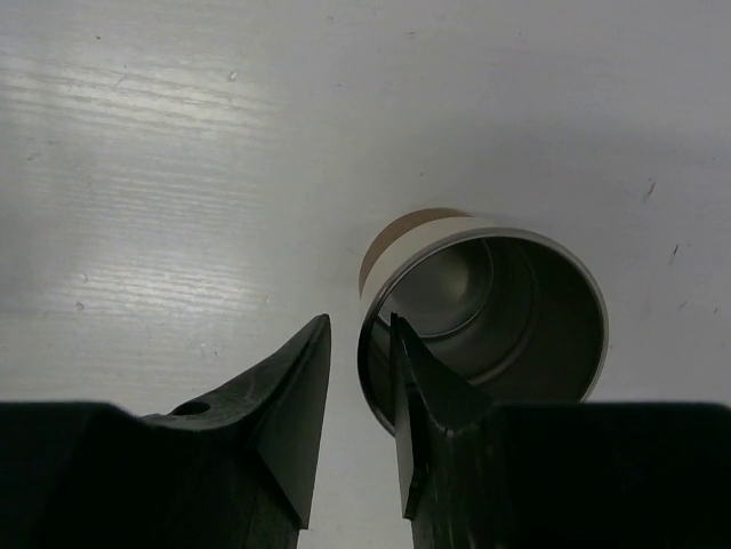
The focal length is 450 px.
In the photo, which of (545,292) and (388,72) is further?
(388,72)

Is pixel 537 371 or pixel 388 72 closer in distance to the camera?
pixel 537 371

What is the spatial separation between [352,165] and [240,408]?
0.467 ft

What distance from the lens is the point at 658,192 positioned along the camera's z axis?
0.703 ft

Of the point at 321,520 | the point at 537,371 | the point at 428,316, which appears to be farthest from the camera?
the point at 321,520

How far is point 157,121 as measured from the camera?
186mm

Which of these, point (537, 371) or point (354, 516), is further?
point (354, 516)

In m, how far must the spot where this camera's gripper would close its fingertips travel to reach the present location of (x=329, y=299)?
0.067

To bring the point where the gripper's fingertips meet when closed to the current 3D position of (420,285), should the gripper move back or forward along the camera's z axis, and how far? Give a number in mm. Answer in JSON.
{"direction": "forward", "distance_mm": 66}

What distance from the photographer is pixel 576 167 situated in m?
0.207

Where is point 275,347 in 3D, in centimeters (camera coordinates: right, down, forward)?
(-4.8, 3.6, 21.9)

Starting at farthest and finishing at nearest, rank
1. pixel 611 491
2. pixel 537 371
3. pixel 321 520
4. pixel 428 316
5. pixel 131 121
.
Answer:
pixel 321 520 > pixel 428 316 > pixel 131 121 > pixel 537 371 > pixel 611 491

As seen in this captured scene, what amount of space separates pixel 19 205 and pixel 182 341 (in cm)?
8.9

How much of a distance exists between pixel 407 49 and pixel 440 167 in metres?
0.051

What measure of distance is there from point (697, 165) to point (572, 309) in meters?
0.120

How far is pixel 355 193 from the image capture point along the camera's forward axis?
0.662 feet

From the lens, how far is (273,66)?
184 mm

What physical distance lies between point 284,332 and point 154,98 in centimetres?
11.6

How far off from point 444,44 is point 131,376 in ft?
0.689

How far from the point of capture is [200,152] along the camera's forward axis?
0.627ft

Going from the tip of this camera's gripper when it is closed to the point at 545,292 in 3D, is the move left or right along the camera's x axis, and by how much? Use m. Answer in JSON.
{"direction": "right", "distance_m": 0.069}

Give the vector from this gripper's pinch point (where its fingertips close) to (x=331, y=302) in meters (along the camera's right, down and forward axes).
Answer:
(-0.015, -0.004, 0.066)

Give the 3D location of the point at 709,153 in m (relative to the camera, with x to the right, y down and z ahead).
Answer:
(0.160, -0.056, 0.211)

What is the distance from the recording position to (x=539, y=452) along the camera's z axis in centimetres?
3.1

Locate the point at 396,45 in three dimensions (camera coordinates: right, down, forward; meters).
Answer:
(0.009, -0.095, 0.186)

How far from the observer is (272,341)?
21.8 cm

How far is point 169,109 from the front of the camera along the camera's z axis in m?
0.185
